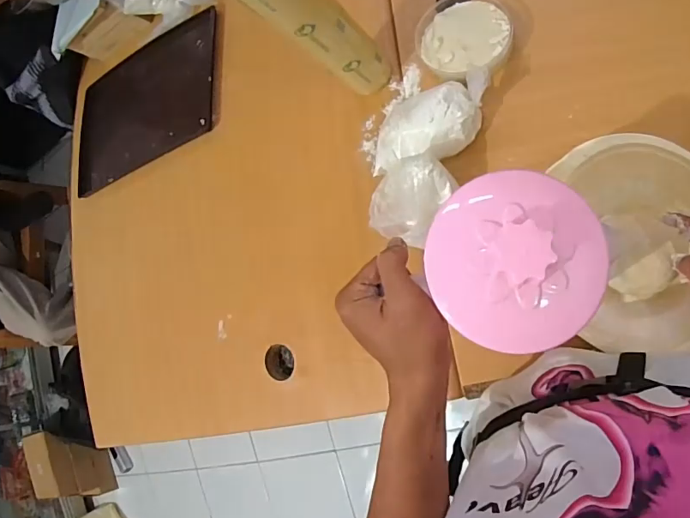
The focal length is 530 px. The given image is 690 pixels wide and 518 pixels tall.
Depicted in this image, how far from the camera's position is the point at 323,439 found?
57.54 inches

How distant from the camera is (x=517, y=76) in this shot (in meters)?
0.598

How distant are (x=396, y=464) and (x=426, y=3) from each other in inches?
23.08

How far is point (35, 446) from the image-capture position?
162.3 centimetres

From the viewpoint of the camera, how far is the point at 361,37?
1.892ft

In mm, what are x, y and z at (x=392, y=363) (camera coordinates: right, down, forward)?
(31, 71, 352)

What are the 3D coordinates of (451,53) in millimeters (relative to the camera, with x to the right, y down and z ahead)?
(116, -252, 603)

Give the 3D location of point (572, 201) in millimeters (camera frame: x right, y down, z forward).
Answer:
(145, -39, 317)

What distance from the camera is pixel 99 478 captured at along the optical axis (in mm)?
1812

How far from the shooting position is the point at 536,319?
30.8cm

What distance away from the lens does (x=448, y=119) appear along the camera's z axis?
0.568m

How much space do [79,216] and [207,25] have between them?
0.424m

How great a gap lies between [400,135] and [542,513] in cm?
44.5

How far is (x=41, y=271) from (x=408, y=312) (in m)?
1.826

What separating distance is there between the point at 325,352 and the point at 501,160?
0.321m

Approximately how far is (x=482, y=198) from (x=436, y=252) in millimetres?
46

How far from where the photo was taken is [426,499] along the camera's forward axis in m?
0.355

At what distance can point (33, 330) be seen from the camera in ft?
4.744
